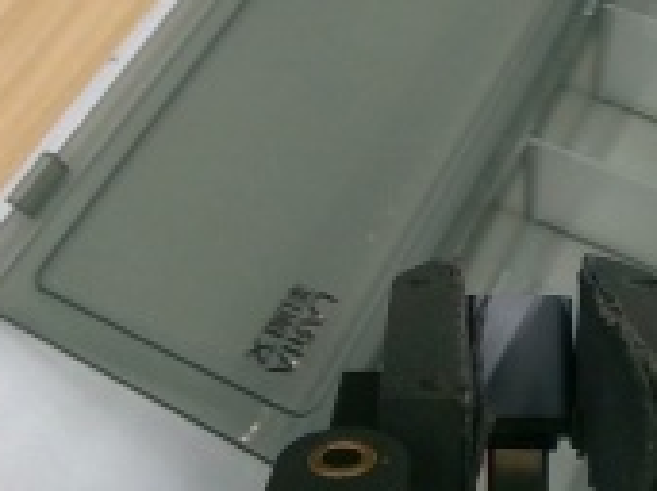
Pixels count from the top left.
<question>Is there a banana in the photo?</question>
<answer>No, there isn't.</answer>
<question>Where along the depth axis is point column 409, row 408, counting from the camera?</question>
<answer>Depth: 75 mm.</answer>
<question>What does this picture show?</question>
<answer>Dark gripper jaws are around a small dark grey block, next to an open, see-through plastic case with divided compartments.</answer>
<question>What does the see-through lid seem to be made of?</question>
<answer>Clear plastic.</answer>
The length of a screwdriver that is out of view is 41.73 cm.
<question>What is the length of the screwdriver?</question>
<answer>41.73 cm.</answer>
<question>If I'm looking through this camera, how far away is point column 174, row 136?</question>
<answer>281 mm, roughly.</answer>
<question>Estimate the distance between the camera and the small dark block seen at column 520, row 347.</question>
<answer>It's about 93 mm away.</answer>
